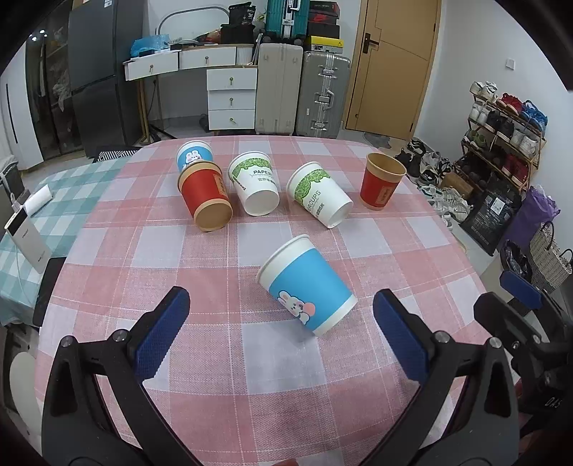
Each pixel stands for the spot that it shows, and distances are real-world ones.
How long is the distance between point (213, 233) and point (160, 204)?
4.94 inches

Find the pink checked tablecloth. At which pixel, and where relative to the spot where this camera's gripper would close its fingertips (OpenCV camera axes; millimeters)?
(222, 358), offset (-57, 96, 52)

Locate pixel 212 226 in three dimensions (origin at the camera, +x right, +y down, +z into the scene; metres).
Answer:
(-0.094, 0.002, 0.296)

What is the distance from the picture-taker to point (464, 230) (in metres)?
1.11

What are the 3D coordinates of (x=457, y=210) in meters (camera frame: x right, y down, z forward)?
(1.185, -0.095, 1.121)

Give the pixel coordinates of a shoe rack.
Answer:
(501, 132)

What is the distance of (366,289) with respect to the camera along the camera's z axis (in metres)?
0.25

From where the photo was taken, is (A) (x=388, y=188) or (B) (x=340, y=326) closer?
(B) (x=340, y=326)

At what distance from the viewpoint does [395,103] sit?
1.93 metres

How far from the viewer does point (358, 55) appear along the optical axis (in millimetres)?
1548

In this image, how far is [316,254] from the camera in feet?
0.68

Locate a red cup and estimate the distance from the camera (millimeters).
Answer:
[206,199], 270 millimeters

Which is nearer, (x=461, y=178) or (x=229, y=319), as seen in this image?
(x=229, y=319)

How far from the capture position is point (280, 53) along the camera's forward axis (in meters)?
1.15

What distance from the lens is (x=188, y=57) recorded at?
3.506ft

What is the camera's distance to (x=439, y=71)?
1.54 metres

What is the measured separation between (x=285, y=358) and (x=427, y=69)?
114.47 inches

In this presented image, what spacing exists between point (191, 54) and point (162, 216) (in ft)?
4.66

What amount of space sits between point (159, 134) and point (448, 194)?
239.9cm

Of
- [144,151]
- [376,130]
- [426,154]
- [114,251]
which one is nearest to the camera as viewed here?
[114,251]

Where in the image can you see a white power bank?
[26,237]
